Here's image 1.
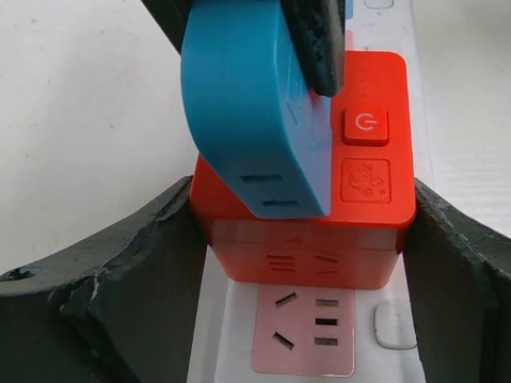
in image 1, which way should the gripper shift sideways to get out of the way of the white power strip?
left

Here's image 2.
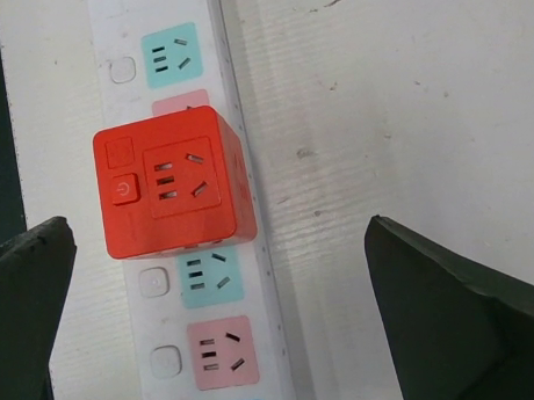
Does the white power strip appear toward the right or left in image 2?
left

